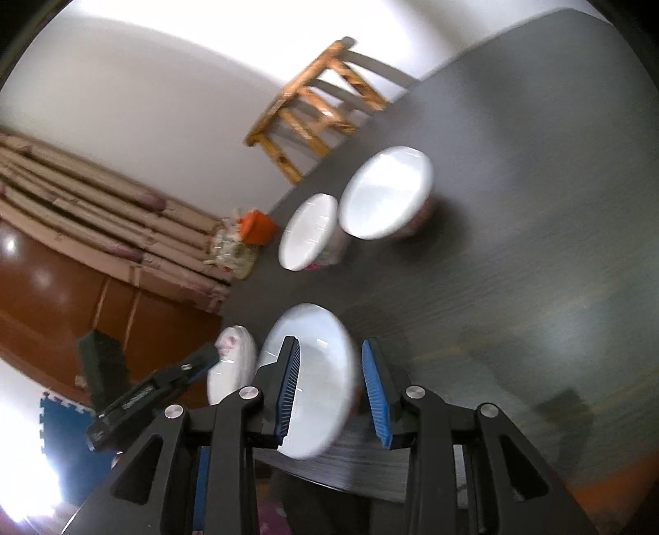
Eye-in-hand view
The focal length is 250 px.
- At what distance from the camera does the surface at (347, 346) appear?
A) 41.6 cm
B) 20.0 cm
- B
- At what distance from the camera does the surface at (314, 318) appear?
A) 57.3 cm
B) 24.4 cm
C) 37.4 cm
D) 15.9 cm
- B
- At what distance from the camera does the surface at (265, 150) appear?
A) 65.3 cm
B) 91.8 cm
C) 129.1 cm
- A
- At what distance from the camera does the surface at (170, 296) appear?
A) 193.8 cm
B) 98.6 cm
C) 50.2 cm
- B
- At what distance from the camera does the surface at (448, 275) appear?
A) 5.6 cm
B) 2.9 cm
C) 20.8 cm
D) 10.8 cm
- C
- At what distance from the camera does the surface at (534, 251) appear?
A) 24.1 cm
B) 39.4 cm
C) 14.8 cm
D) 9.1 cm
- C
